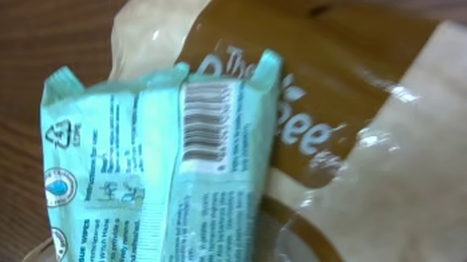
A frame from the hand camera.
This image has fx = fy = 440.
* **object width the barcode:** 1.4 cm
* **point-to-point distance the teal tissue packet at pixel (158, 141)–the barcode at pixel (209, 98):** 2.0 cm
